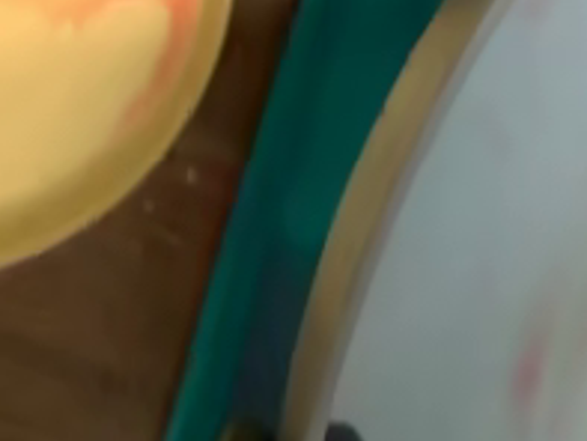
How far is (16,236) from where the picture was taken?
27.6cm

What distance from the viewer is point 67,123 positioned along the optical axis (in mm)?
279

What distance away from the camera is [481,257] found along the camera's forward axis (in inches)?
3.96

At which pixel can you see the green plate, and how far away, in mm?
(362,25), 285 mm

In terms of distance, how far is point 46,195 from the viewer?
27.8cm

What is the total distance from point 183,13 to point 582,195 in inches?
7.51

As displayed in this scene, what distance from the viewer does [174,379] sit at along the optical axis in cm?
29.5

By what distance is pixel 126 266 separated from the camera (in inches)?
11.50

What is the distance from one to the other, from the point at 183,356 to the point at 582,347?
0.197 metres

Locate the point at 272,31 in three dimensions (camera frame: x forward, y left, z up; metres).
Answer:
(0.289, 0.006, 0.057)

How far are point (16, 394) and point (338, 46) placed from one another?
141 mm

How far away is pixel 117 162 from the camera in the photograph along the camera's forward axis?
27.6cm

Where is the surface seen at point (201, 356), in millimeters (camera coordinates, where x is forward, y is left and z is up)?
(283, 27, -38)

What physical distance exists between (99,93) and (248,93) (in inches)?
1.74

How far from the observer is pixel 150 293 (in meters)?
0.293
